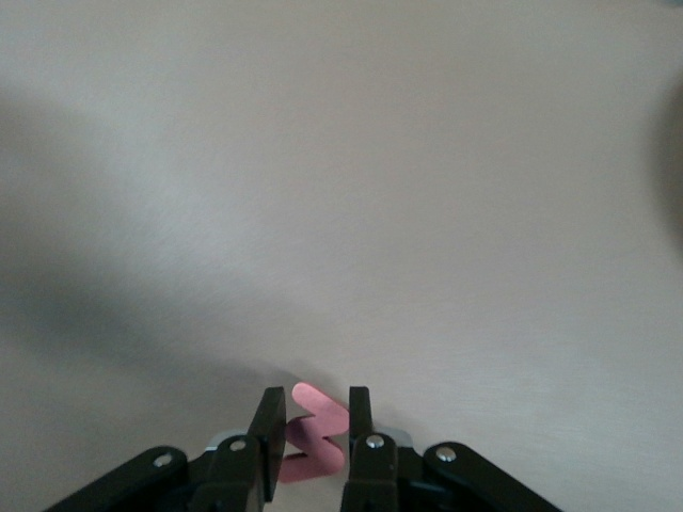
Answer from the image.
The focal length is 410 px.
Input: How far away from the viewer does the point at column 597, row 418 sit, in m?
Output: 0.188
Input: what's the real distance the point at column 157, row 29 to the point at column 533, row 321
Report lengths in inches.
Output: 10.6
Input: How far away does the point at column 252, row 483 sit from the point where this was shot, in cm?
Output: 9.6
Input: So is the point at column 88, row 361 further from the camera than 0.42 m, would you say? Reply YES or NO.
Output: NO
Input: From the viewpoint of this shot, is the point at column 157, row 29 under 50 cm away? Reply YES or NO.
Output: YES
